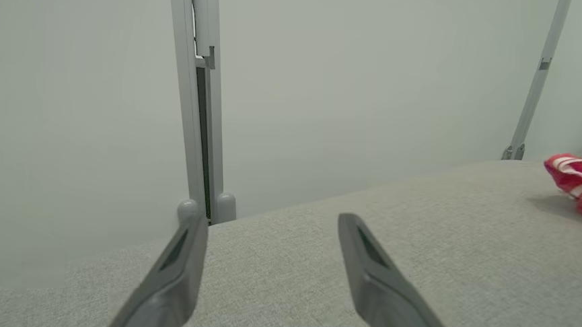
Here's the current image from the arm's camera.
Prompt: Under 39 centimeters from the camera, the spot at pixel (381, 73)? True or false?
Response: false

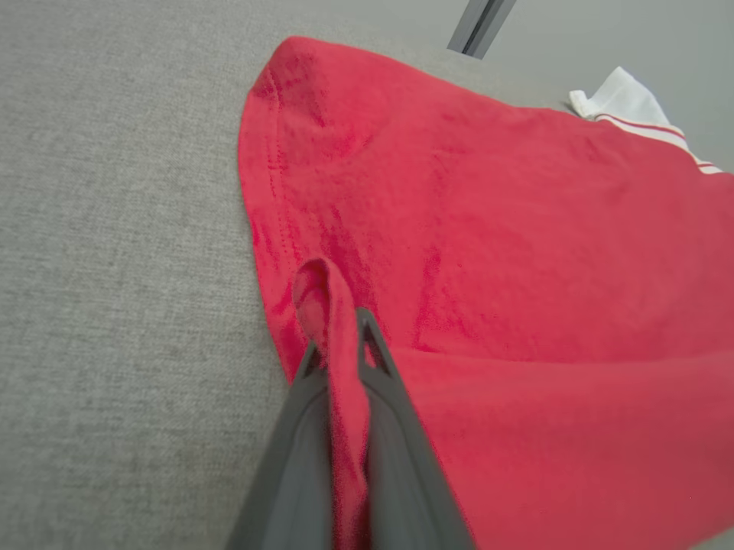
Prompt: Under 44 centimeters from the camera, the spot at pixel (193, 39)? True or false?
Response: true

